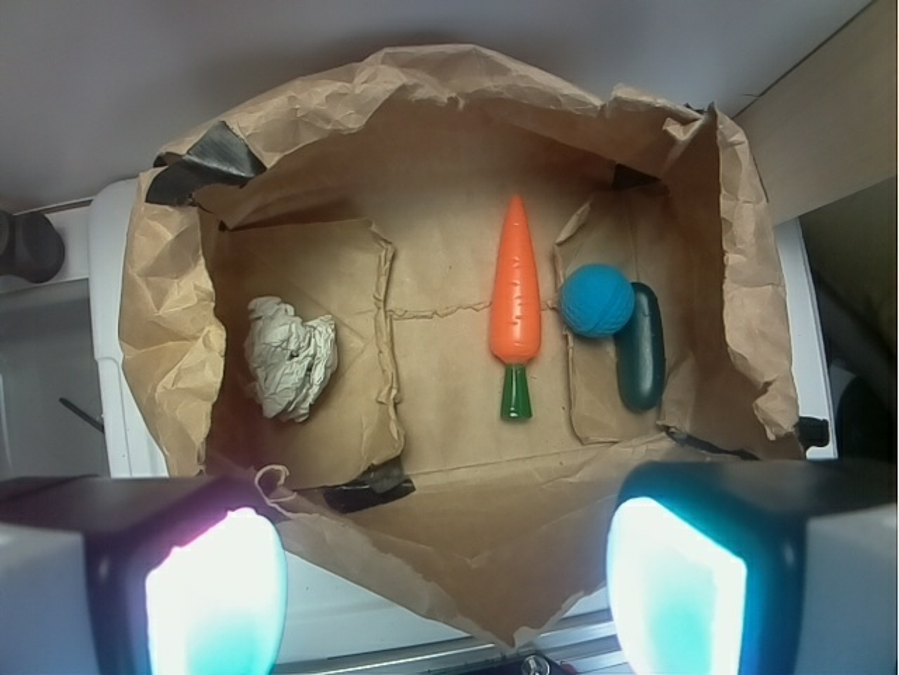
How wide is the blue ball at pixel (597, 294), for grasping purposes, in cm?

Best guess: 3.7 centimetres.

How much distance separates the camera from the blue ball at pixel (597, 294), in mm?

229 millimetres.

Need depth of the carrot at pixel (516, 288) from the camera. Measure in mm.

Around 247 millimetres.

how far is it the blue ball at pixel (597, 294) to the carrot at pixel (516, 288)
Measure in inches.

1.6 inches or so.

